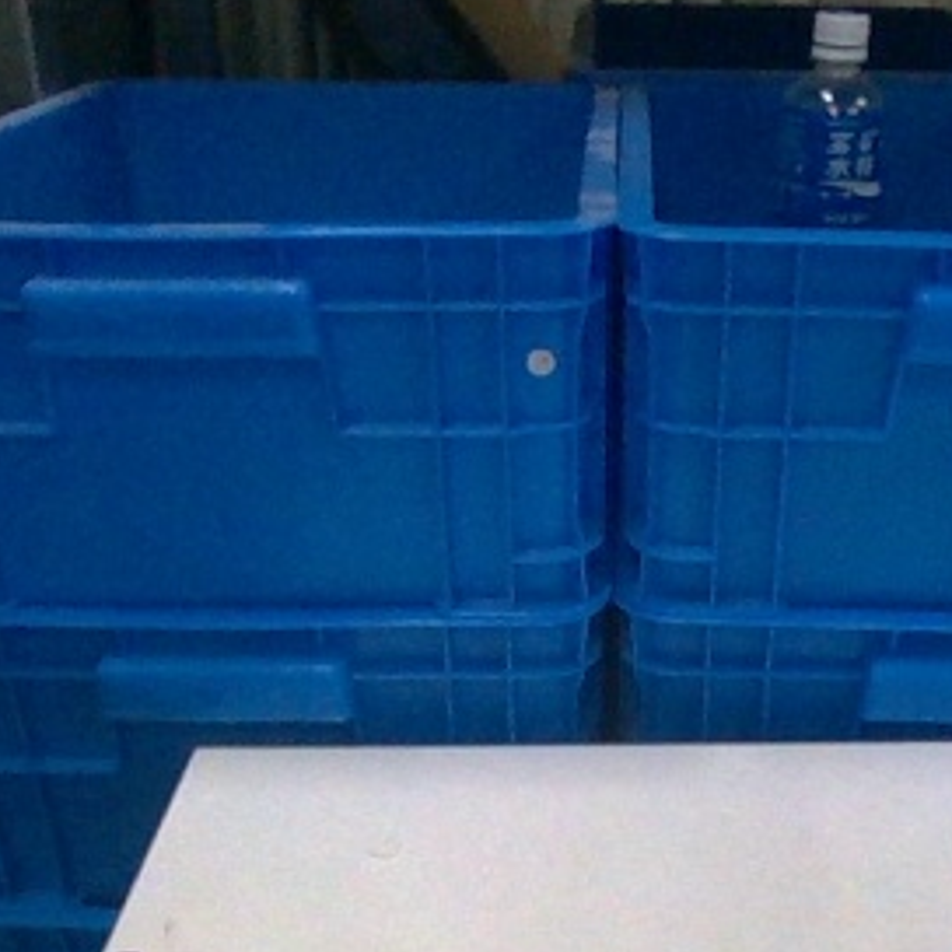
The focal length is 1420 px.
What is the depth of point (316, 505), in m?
0.552
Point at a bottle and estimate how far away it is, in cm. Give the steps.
Location: (827, 134)
Opposite edges: (782, 119), (880, 119)
Apparent size = 880 - 782 = 98 px
Physical size: about 5.5 cm
Distance from the camera = focal length * physical size / apparent size = 1420 * 5.5 / 98 = 79.7 cm
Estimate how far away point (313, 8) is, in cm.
127.1
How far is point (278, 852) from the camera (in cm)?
53.2
